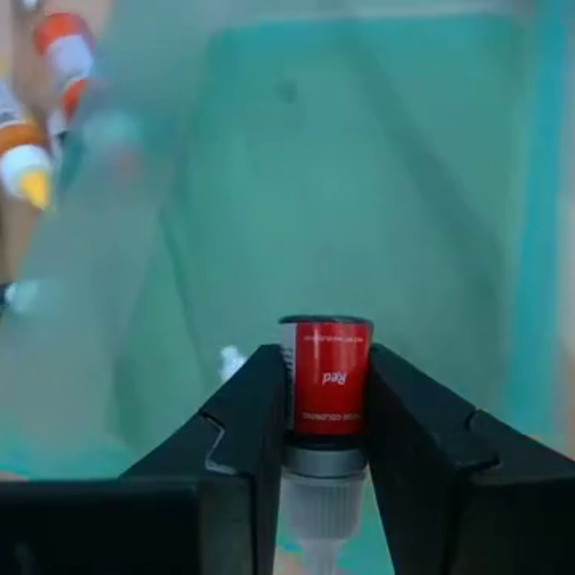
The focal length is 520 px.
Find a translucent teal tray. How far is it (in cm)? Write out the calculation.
Location: (318, 165)
Edge pixels: (34, 238), (559, 238)
Size in pixels = 559 - 34 = 525 px
Actual size ≈ 26.1 cm
Depth = focal length · actual size / size in pixels = 520 · 26.1 / 525 = 25.9 cm
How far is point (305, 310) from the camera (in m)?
0.230
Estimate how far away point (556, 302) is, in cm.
20.4
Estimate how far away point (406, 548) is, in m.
0.082
